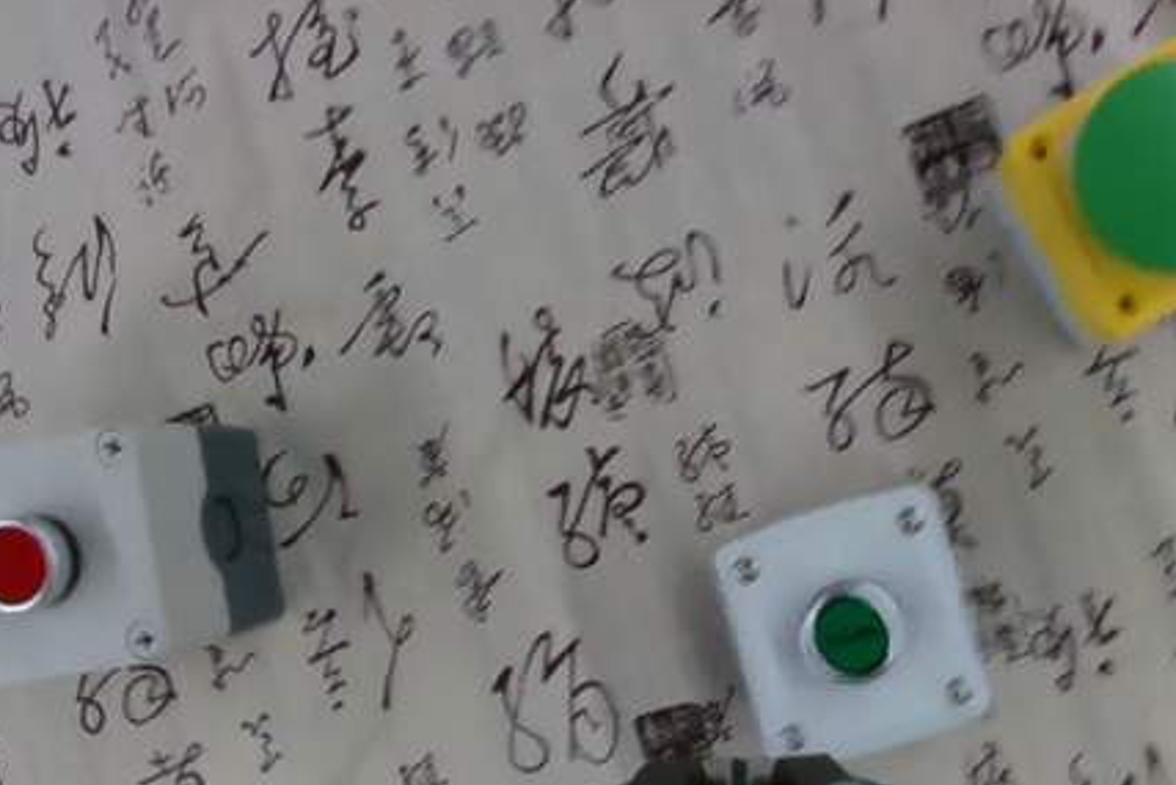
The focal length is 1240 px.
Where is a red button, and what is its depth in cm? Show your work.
Location: (95, 568)
Opposite edges: (83, 435), (119, 664)
Span in the image = sqrt((119 - 83)**2 + (664 - 435)**2) = 232 px
Physical span ~ 7.1 cm
Distance from the camera = focal length * physical span / span in the image = 1240 * 7.1 / 232 = 37.9 cm
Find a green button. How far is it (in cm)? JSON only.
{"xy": [852, 632], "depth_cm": 36.5}
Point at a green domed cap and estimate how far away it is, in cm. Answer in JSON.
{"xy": [1166, 172], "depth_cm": 34.9}
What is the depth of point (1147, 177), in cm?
35.0
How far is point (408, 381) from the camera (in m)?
0.455
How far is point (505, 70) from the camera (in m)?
0.449
